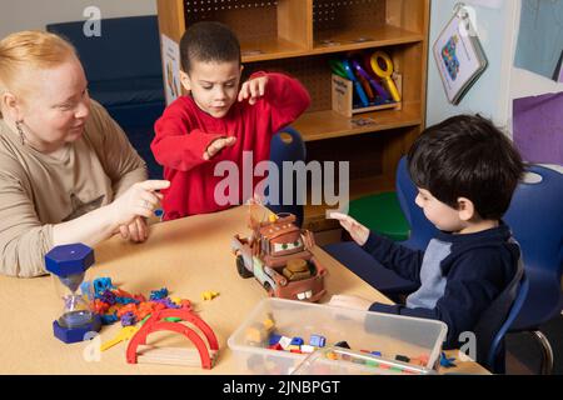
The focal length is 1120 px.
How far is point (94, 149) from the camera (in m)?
2.421
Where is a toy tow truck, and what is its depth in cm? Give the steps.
Pixel: (280, 259)
Edge pixels: (249, 226), (322, 295)
Apparent size = sqrt((322 - 249)^2 + (295 - 226)^2) = 100 px
Physical size: about 18.0 cm
Distance = focal length * physical size / apparent size = 1120 * 18.0 / 100 = 201.6 cm
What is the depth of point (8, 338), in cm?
195.5
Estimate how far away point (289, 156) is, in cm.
283.3
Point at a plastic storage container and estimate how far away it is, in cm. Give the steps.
Pixel: (333, 331)
Edge pixels: (230, 336), (443, 339)
Apparent size = sqrt((443 - 230)^2 + (339 - 336)^2) = 213 px
Physical size: about 35.1 cm
Distance = focal length * physical size / apparent size = 1120 * 35.1 / 213 = 184.6 cm
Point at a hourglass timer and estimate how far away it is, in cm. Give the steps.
Pixel: (66, 290)
Edge pixels: (68, 245), (76, 340)
Apparent size = sqrt((76 - 68)^2 + (340 - 245)^2) = 95 px
Physical size: about 16.5 cm
Distance = focal length * physical size / apparent size = 1120 * 16.5 / 95 = 194.5 cm
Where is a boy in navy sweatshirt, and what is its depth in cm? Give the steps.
Pixel: (463, 220)
Edge pixels: (428, 318), (481, 118)
Apparent size = sqrt((481 - 428)^2 + (318 - 118)^2) = 207 px
Physical size: about 36.7 cm
Distance = focal length * physical size / apparent size = 1120 * 36.7 / 207 = 198.6 cm
